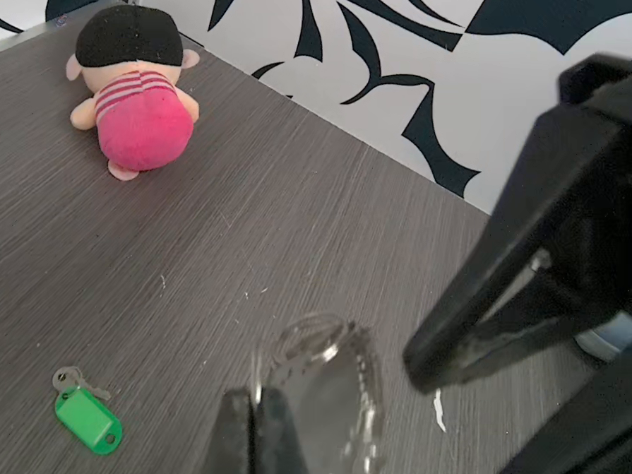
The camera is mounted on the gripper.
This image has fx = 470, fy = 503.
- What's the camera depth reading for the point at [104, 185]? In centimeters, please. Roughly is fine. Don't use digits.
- Forty-three centimetres
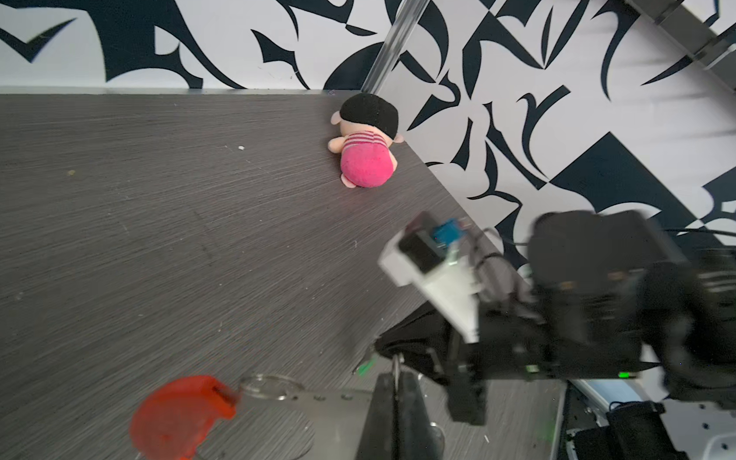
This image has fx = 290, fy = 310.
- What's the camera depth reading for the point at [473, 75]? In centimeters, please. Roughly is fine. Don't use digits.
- Sixty-three centimetres
